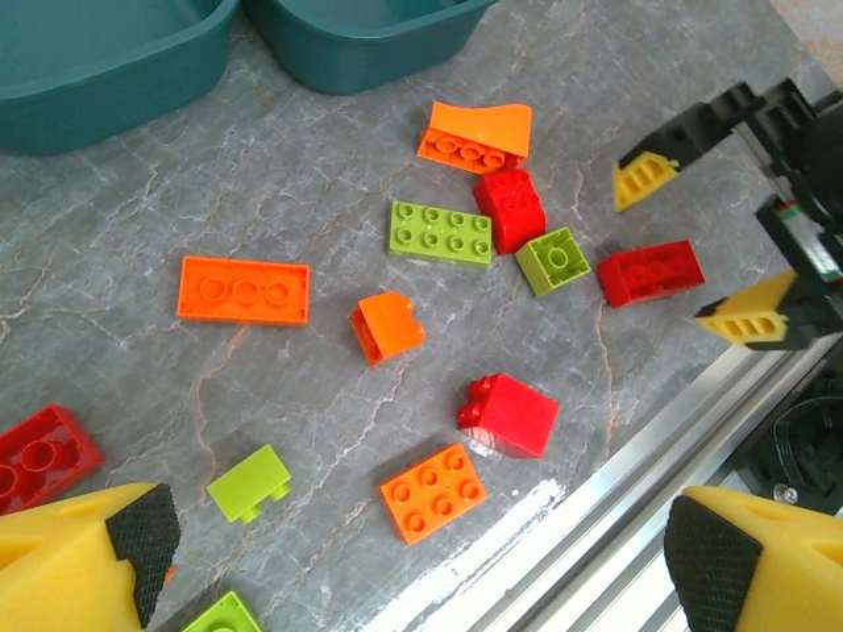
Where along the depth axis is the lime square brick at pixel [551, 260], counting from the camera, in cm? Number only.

32.5

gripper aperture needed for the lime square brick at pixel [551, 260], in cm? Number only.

3.7

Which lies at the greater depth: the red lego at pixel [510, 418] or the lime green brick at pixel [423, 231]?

lime green brick

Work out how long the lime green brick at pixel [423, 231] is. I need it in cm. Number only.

6.2

